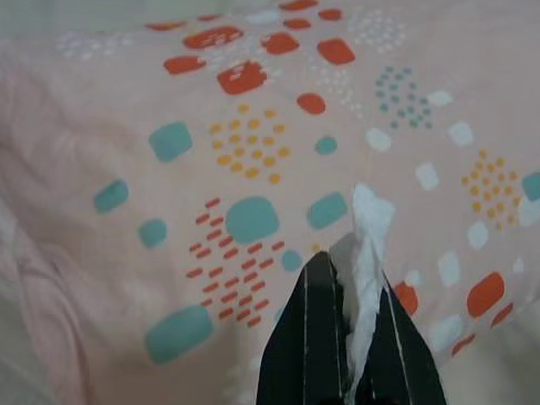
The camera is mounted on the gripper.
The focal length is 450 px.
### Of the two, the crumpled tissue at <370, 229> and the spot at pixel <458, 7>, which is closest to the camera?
The crumpled tissue at <370, 229>.

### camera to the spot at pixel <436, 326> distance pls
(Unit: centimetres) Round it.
28 centimetres.

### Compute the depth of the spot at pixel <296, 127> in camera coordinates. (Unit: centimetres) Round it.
29 centimetres.

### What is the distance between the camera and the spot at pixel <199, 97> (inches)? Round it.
12 inches.

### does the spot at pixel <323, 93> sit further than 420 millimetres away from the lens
No.

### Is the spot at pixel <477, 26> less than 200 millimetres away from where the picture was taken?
No.

